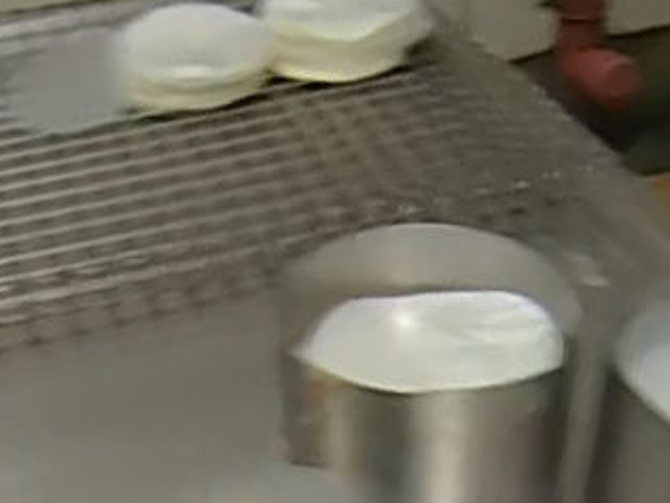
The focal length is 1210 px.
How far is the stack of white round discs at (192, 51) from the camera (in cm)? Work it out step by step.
Edge pixels: (113, 57), (271, 57)
True span: about 12.7 cm
Apparent span = 271 - 113 = 158 px
Depth = focal length * true span / apparent span = 1210 * 12.7 / 158 = 97.3 cm
